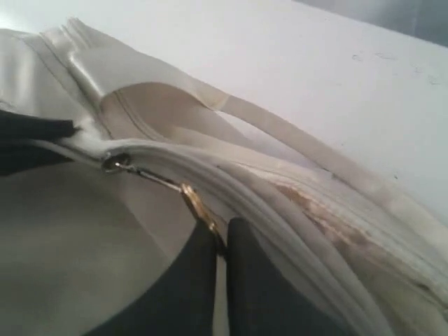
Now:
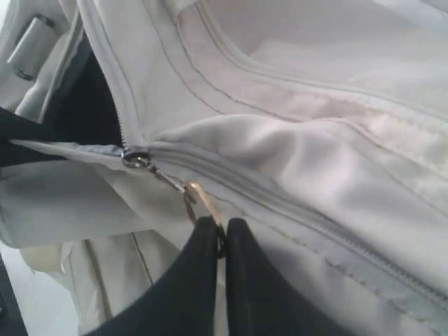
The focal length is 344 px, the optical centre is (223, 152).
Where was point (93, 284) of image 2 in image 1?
out of view
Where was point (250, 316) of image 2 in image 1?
on the gripper
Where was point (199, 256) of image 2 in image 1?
on the gripper
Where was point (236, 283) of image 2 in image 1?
on the gripper
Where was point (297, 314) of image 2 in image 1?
on the gripper
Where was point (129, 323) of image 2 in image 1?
on the gripper
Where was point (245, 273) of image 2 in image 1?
on the gripper
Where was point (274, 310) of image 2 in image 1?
on the gripper
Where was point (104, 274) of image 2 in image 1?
out of view
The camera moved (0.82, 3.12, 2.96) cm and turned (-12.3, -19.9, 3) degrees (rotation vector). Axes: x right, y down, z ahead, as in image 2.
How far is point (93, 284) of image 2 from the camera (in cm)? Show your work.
Same point in image 1: out of view, so can't triangulate
Depth ≈ 32.4 cm
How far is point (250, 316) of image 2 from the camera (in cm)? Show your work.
Same point in image 1: it moves with the camera, so can't triangulate
Depth ≈ 6.5 cm
